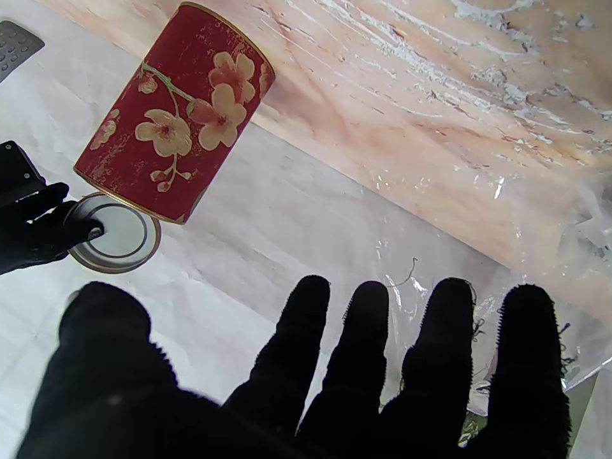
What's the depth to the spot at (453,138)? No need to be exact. 27 centimetres
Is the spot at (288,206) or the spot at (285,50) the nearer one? the spot at (285,50)
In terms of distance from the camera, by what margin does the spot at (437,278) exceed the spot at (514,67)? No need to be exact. 35 centimetres
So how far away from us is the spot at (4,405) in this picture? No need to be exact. 48 centimetres
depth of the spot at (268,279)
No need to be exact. 51 centimetres
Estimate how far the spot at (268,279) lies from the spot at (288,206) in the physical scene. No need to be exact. 11 centimetres
